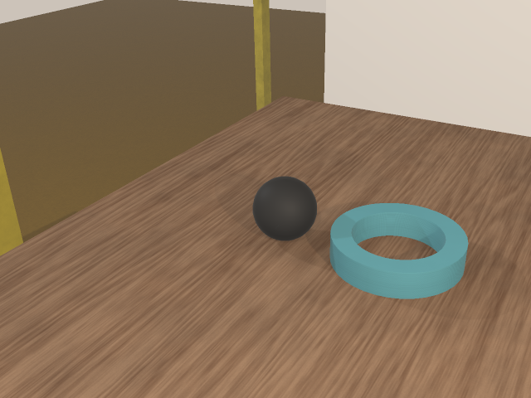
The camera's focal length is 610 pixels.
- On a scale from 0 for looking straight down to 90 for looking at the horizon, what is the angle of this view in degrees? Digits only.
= 62
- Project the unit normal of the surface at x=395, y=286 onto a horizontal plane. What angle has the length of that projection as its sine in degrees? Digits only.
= 90
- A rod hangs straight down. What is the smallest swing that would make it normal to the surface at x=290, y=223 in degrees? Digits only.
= 89
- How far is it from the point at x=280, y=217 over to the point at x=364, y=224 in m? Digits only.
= 0.08
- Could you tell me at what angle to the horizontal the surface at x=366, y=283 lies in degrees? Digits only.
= 90
